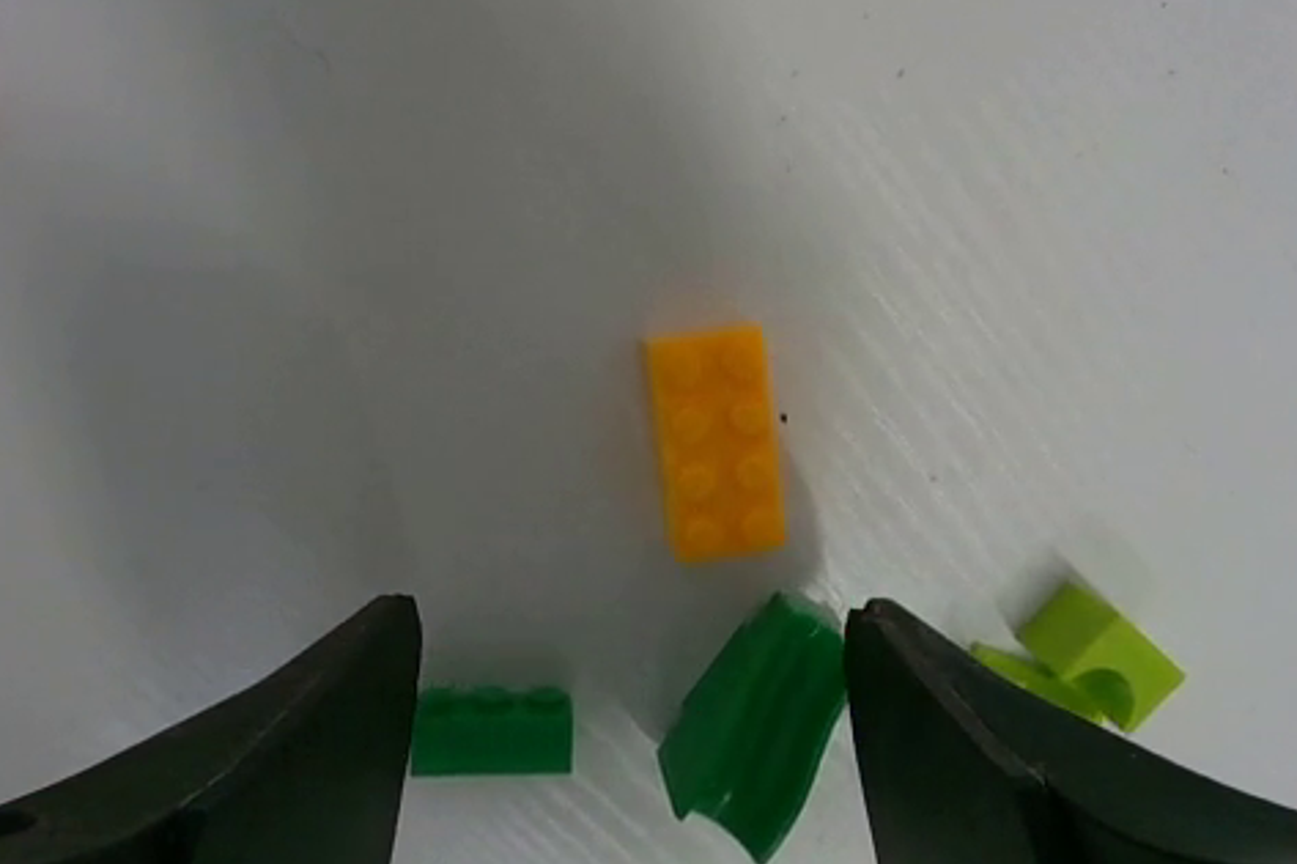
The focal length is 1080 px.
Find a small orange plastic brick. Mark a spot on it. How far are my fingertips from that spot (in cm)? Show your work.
Where the fingertips would meet: pixel (630, 617), depth ~ 14.9 cm
Small orange plastic brick: pixel (706, 377), depth ~ 15.1 cm
Ahead = object depth - fingertip depth = 15.1 - 14.9 = 0.2 cm
Right of the fingertips ~ 1.0 cm
Down from the fingertips ~ -3.3 cm
Distance = sqrt(ahead**2 + right**2 + down**2) = sqrt(0.2**2 + 1.0**2 + (-3.3)**2) = 3.5 cm
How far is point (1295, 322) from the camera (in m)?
0.167
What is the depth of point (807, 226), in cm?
15.3
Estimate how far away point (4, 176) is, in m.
0.138
